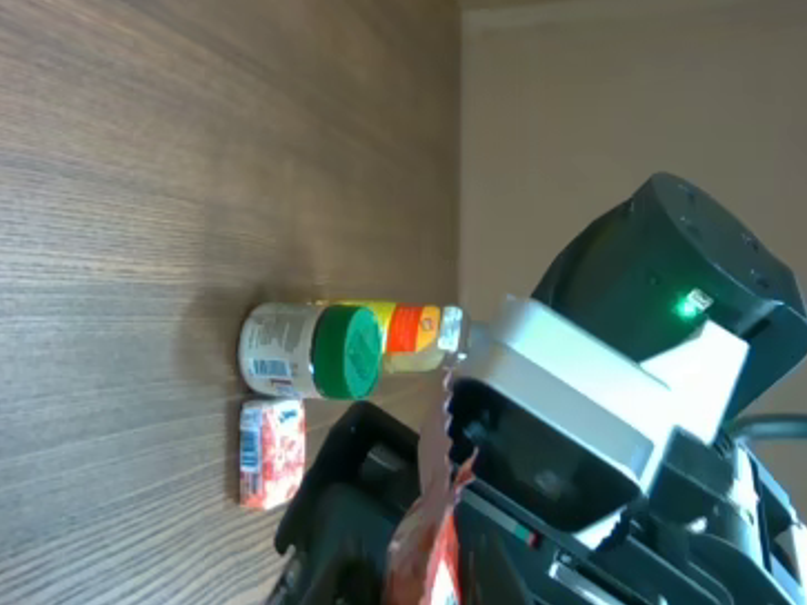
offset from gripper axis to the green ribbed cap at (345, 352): left 0.049 m, down 0.161 m
